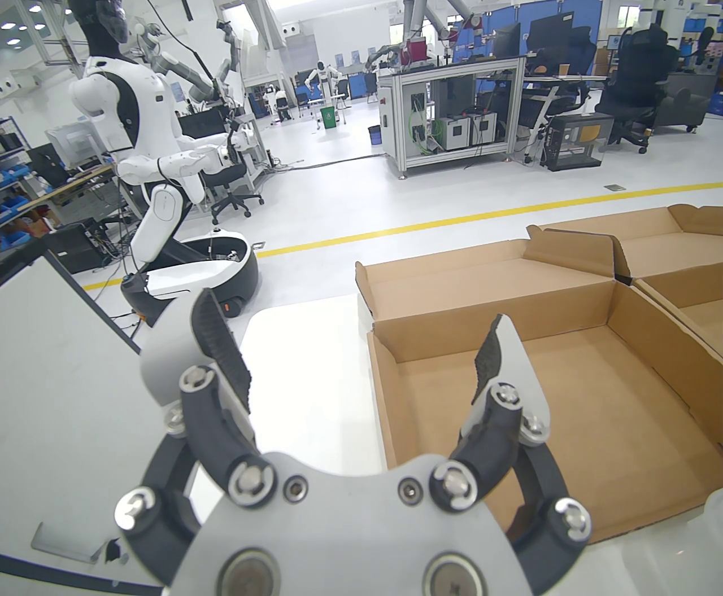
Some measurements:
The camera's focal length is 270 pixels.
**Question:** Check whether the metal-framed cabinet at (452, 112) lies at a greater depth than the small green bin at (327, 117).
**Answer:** no

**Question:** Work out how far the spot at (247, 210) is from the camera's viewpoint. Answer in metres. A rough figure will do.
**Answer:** 2.73

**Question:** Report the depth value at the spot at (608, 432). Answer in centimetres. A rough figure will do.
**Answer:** 25

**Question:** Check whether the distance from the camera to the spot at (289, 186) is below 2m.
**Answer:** no

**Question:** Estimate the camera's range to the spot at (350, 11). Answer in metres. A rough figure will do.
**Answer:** 4.59

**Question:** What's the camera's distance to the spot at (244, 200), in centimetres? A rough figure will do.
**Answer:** 310

